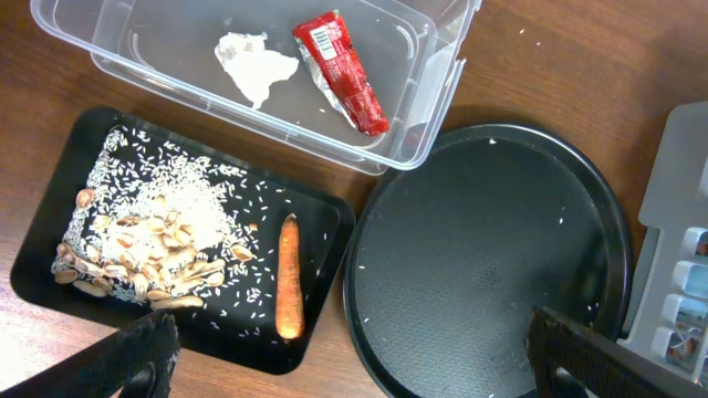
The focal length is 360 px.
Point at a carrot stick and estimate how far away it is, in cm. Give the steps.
Position in the image: (289, 274)
Endpoints: (289, 215), (289, 339)
Span in the image = 339 - 215 = 124 px
Physical span ≈ 12.7 cm
Depth = focal length * physical span / span in the image = 360 * 12.7 / 124 = 36.9 cm
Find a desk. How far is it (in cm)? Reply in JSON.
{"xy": [553, 66], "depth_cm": 45.1}
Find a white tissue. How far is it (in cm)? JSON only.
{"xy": [254, 64], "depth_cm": 33.9}
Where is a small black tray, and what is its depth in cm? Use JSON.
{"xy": [45, 239], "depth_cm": 33.8}
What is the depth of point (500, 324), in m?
0.44
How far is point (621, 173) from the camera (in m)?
0.47
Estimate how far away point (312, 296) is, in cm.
38.9
